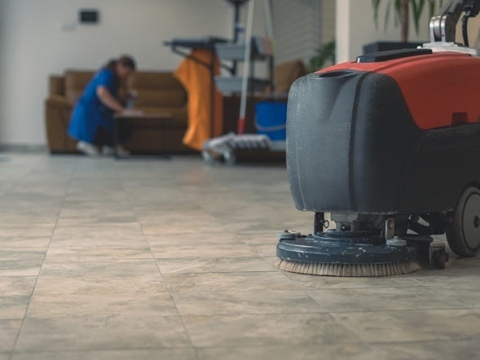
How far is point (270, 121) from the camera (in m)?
5.762
